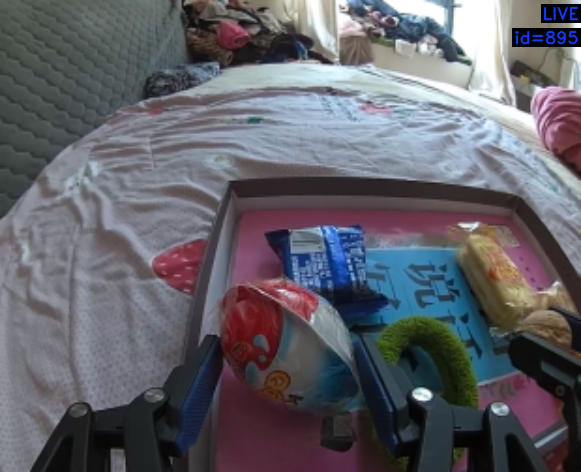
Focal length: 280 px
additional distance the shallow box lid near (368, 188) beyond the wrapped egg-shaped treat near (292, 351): 5 in
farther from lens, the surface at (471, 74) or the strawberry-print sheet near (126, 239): the surface at (471, 74)
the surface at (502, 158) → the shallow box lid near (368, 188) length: 13 in
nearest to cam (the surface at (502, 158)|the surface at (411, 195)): the surface at (411, 195)
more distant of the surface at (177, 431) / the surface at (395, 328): the surface at (395, 328)
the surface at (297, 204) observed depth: 9 in
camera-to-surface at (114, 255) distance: 8 in
